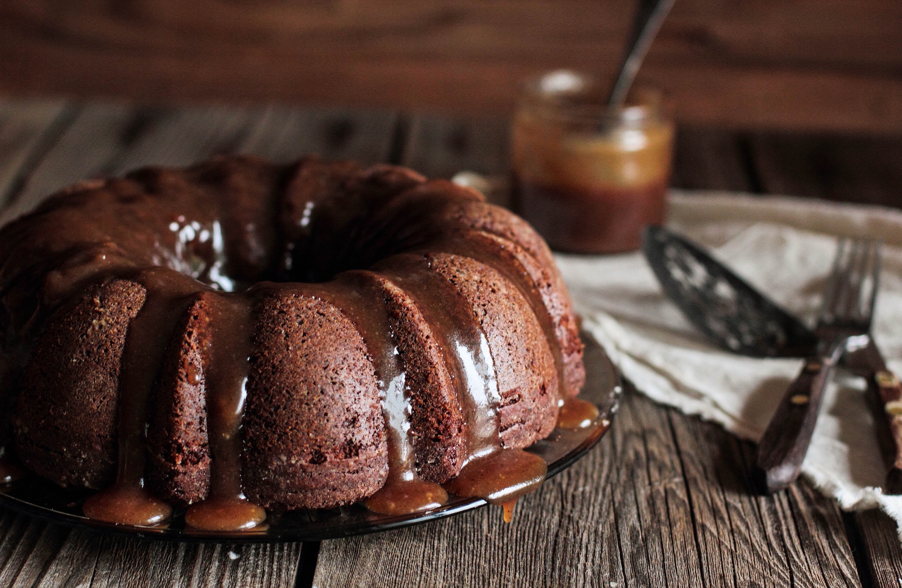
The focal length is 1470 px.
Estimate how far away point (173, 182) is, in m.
0.623
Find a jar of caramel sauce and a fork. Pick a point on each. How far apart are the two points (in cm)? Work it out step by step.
Jar of caramel sauce: pixel (589, 164), depth ≈ 74.6 cm
Fork: pixel (821, 365), depth ≈ 62.1 cm
Difference across the image ≈ 12.9 cm
Depth difference = 74.6 − 62.1 = 12.5 cm
Distance = √(difference across the image² + depth difference²) = √(12.9² + 12.5²) = 18.0 cm
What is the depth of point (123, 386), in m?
0.514
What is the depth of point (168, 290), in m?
0.528
